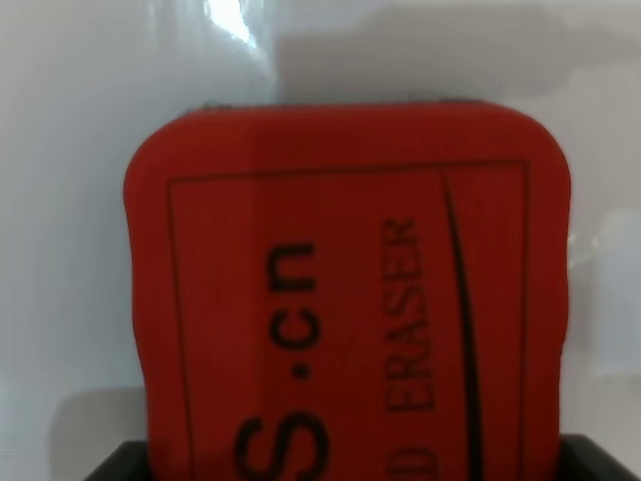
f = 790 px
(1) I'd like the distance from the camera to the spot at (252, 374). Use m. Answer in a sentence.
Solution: The spot at (252, 374) is at a depth of 0.107 metres.
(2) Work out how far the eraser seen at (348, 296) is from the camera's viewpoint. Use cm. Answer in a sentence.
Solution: Looking through the camera, the eraser seen at (348, 296) is about 10.5 centimetres away.
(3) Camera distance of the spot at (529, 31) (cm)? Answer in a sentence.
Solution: Measured from the camera, the spot at (529, 31) is 11.9 centimetres away.
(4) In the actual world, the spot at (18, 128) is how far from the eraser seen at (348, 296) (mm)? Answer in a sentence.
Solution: From the spot at (18, 128) to the eraser seen at (348, 296) it is 53 millimetres.
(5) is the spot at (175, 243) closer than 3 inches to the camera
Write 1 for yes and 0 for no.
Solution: 0
